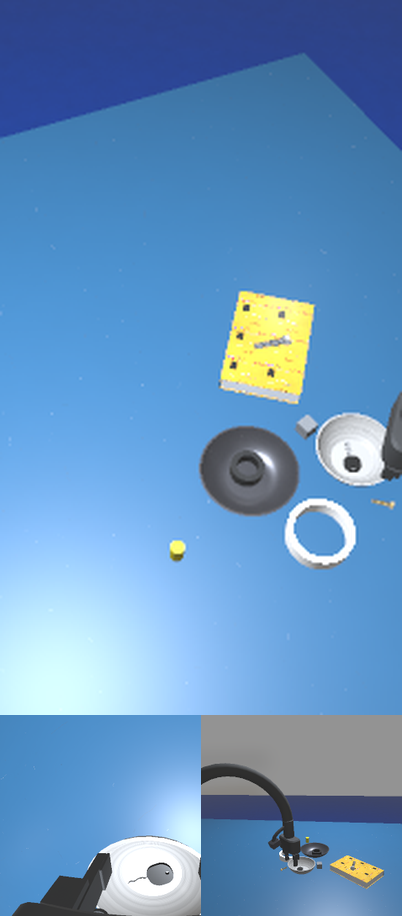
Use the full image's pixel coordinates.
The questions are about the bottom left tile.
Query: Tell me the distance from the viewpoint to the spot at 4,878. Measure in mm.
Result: 270 mm
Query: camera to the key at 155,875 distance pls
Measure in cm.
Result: 15.4 cm
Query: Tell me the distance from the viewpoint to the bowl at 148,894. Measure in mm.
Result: 169 mm
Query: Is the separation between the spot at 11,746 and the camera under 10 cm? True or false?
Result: False
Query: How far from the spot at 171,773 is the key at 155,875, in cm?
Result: 9.8 cm
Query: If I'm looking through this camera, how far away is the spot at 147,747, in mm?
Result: 128 mm
